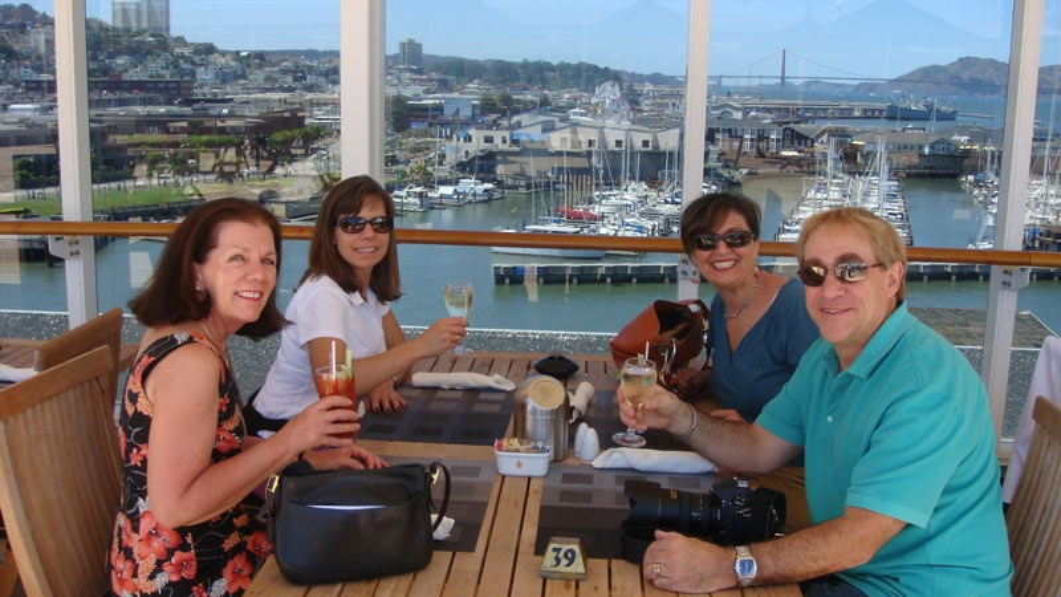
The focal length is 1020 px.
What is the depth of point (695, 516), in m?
1.772
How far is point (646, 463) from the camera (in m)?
2.146
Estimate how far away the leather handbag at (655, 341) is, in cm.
286.1
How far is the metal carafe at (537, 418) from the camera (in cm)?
217.2
